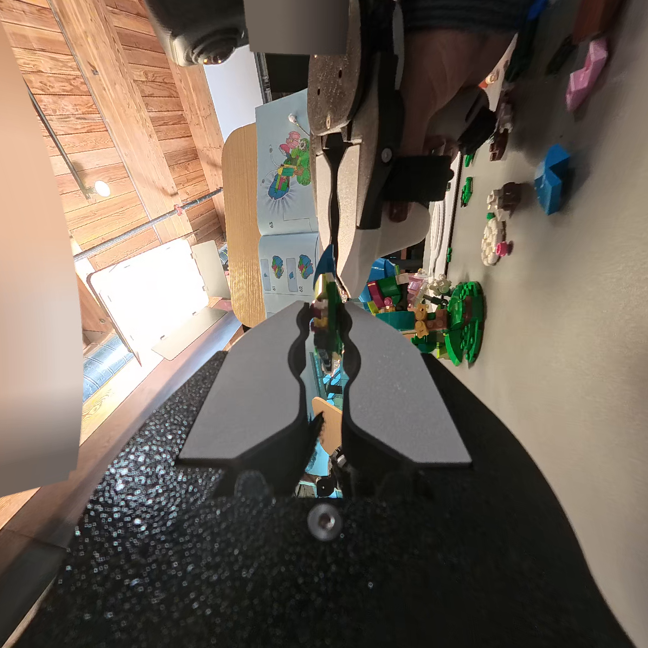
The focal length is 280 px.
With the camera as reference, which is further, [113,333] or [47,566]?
[113,333]

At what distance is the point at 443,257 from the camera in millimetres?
362

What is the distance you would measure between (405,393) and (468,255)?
0.674 feet

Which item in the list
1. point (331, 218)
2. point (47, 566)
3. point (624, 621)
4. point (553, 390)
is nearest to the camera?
point (624, 621)

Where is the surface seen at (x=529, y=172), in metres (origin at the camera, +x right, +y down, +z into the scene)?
(0.097, -0.072, 0.135)

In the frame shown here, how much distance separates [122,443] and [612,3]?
292.9 centimetres

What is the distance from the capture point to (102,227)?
8.491ft

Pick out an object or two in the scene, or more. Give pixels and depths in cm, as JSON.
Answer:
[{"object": "grey table", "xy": [568, 389], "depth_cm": 9.6}, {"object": "small multicoloured lego build", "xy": [325, 316], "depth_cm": 12.7}]

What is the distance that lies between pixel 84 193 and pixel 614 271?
10.731 ft

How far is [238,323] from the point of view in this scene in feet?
10.052

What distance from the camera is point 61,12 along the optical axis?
2.162 metres

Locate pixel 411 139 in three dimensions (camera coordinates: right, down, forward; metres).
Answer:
(0.045, -0.096, 0.147)

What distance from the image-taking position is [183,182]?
354.4cm

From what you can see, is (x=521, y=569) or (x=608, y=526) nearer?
(x=521, y=569)

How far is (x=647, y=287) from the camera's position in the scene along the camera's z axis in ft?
0.225

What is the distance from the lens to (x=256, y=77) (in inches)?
126.35

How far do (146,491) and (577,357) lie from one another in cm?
12.6

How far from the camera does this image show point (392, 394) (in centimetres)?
8.0
